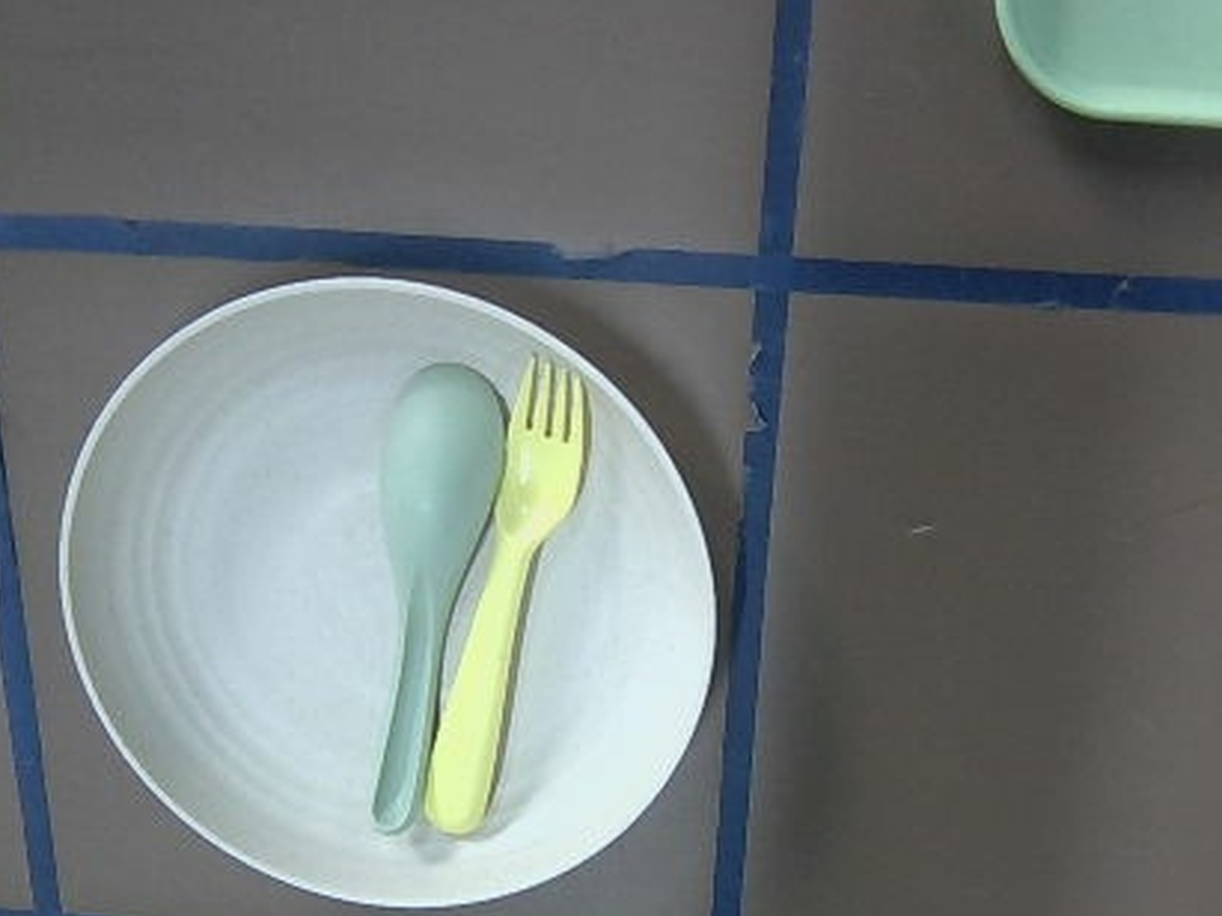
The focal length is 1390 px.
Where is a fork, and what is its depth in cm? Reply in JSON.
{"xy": [545, 450], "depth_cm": 41.0}
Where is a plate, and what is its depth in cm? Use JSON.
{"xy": [230, 602], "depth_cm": 44.2}
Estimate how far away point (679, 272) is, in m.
0.40
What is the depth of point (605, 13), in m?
0.38
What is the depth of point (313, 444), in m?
0.42
